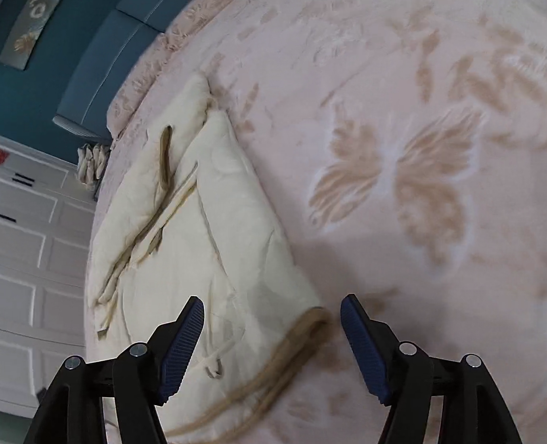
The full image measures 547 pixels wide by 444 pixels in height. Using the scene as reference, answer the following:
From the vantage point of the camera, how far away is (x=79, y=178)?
61.26 inches

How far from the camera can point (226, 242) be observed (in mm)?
167

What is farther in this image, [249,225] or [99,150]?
[99,150]

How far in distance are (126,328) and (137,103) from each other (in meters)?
1.370

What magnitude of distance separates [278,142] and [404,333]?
0.567ft

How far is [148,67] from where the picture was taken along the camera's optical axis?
3.492 ft

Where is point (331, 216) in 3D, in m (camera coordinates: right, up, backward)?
(0.035, 0.003, -0.147)

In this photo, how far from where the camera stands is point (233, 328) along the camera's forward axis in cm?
14.6

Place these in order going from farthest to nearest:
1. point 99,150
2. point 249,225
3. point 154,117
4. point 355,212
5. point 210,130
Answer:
point 99,150 → point 154,117 → point 210,130 → point 249,225 → point 355,212

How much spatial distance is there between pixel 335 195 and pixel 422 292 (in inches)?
3.08

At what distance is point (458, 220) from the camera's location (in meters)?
0.095

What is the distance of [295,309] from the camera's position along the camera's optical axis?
12.2 cm

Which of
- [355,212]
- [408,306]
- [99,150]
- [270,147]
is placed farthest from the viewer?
[99,150]

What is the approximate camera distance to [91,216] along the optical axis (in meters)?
1.620

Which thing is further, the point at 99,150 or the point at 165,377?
the point at 99,150

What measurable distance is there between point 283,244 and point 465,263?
10.1 centimetres

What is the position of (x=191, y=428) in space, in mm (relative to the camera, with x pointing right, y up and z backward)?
(-67, -167, -139)

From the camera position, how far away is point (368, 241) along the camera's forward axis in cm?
12.6

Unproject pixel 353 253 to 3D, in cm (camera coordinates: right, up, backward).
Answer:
(4.4, -1.7, -12.9)

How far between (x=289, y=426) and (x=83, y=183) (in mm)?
2373

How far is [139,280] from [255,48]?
0.387m

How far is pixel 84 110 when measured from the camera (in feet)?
4.255

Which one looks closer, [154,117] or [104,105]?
[154,117]
